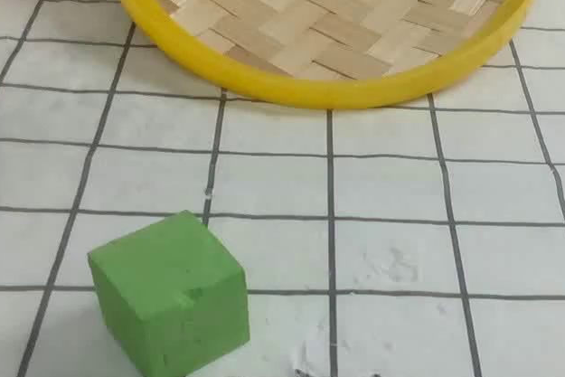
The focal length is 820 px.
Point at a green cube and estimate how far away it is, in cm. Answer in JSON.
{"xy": [168, 274], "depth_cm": 24.3}
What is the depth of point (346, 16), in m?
0.402
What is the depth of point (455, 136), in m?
0.364
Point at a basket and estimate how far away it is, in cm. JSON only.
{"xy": [324, 14], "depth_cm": 39.8}
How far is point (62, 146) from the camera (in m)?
0.334
